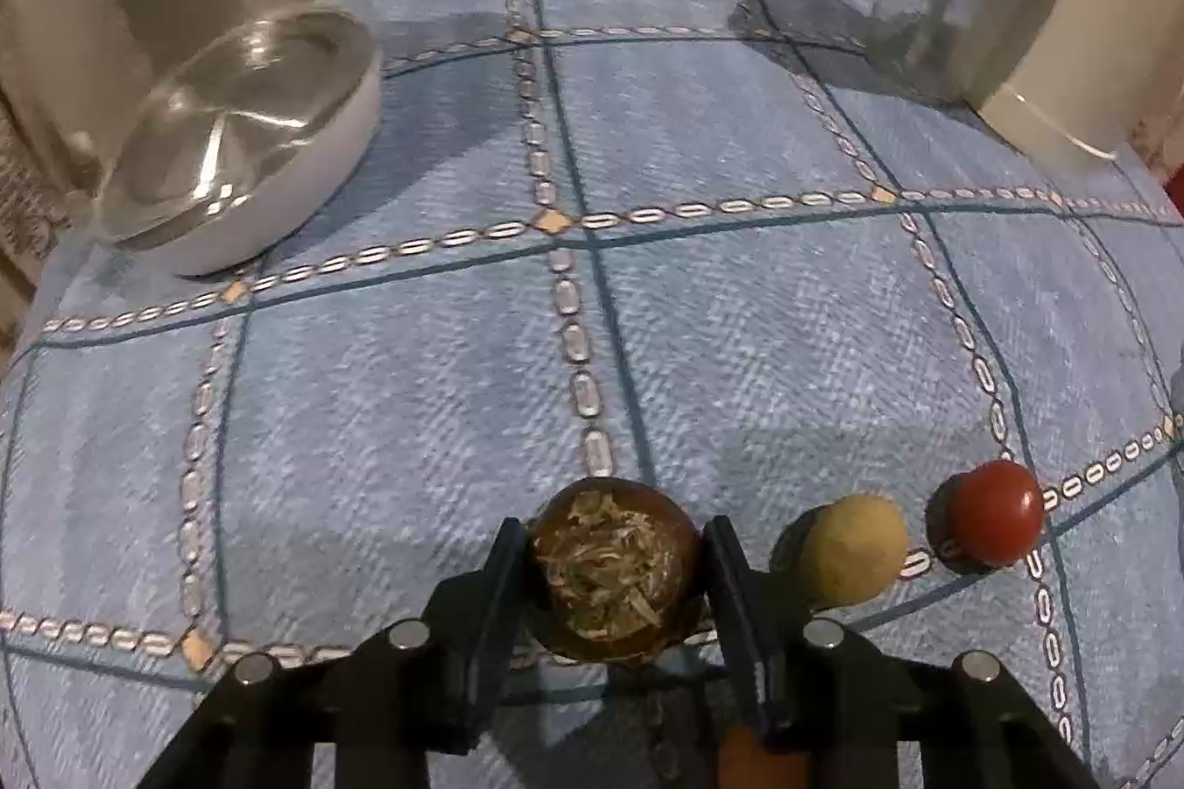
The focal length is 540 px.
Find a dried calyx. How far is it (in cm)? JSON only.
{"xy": [615, 581], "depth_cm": 10.5}
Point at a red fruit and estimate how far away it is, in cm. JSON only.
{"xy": [996, 524], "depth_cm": 11.6}
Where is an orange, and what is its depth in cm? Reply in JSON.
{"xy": [766, 785], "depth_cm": 8.5}
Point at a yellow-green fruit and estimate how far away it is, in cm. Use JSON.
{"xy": [854, 548], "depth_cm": 11.2}
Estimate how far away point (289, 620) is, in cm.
11.6
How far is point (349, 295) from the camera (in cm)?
16.2
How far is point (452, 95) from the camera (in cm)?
20.5
